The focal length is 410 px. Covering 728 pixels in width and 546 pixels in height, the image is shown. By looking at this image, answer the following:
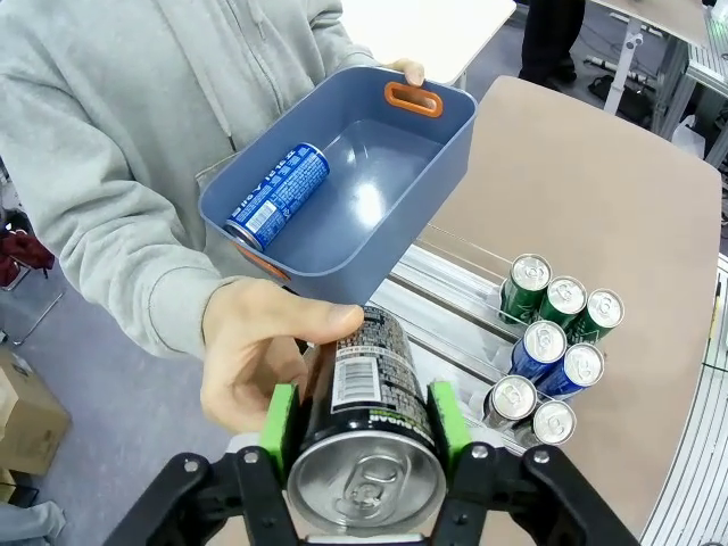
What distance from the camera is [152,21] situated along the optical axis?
1.006ft

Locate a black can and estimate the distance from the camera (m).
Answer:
(366, 382), 0.128 m

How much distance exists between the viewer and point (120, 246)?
0.313 metres

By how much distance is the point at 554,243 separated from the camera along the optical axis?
2.134 feet

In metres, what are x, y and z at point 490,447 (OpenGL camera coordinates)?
(0.035, -0.048, -0.104)

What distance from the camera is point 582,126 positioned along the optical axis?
0.771m

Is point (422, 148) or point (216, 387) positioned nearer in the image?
point (216, 387)

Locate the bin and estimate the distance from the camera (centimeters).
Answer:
(439, 170), 39.1 centimeters

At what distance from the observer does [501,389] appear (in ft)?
1.447

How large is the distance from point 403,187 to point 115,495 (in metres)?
1.746

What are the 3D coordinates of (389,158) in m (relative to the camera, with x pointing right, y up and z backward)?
(0.030, 0.148, -0.503)

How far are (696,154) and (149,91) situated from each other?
2158 mm

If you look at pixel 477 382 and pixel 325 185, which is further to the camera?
pixel 477 382

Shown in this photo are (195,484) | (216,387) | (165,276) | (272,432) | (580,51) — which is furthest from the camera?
(580,51)

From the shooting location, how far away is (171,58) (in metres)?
0.338

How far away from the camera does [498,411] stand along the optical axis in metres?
0.430

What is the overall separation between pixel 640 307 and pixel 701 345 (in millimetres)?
141

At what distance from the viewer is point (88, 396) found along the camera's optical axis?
157.1 centimetres

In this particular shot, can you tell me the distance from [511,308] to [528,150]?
386 millimetres
